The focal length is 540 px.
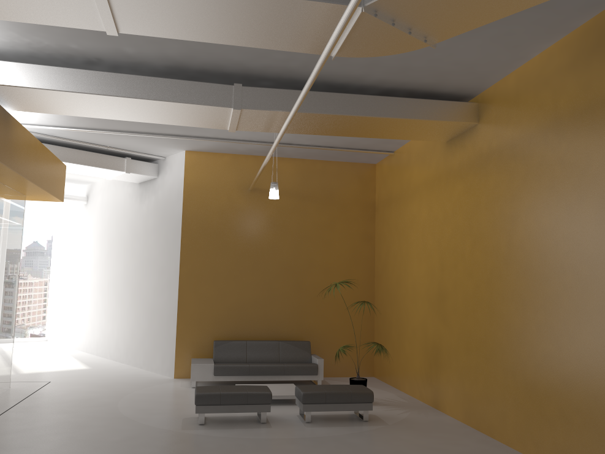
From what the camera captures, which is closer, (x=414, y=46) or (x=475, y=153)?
(x=414, y=46)

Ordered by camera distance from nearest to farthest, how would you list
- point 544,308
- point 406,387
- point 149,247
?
point 544,308
point 406,387
point 149,247

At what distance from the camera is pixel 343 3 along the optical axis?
4.45 m

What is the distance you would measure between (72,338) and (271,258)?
728 centimetres

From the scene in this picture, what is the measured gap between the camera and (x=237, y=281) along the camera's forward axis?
10.9 metres

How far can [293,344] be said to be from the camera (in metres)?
10.6

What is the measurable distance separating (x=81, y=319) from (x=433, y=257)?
1014 centimetres

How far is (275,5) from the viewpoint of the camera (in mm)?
4485

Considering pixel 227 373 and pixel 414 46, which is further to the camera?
pixel 227 373

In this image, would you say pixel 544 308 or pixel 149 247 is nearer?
pixel 544 308

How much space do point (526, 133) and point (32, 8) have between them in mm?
5254

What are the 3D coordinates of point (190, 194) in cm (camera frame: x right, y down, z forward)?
(-224, -65, 1093)

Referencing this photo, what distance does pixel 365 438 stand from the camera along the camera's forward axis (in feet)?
21.7

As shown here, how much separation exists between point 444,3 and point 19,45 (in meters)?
4.82

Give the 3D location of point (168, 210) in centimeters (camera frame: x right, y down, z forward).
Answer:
(-278, -34, 1131)

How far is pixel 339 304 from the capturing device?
1128 cm

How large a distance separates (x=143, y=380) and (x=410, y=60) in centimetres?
748

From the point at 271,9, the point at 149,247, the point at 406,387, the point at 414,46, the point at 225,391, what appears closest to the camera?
the point at 271,9

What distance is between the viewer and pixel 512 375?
21.0 ft

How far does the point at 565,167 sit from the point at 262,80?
3.83m

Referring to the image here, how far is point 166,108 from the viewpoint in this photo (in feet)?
22.8

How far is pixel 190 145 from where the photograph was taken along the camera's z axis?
10617mm

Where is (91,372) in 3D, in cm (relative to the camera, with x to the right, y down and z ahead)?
(-426, 293, 1097)
